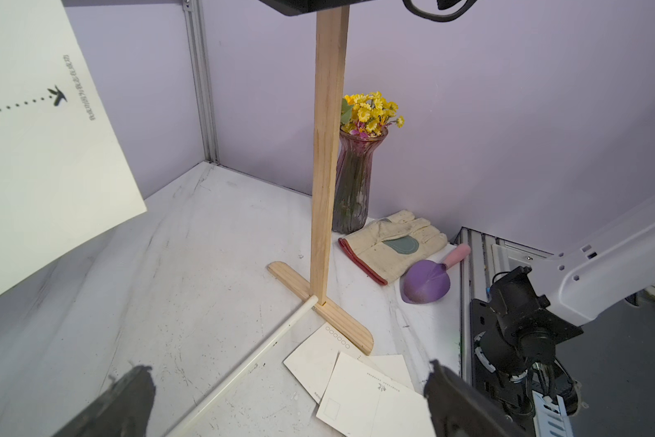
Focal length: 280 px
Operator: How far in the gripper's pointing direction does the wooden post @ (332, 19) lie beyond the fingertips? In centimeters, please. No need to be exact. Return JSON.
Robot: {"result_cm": 23}
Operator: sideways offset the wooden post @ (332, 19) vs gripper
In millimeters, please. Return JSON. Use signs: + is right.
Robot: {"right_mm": 33}
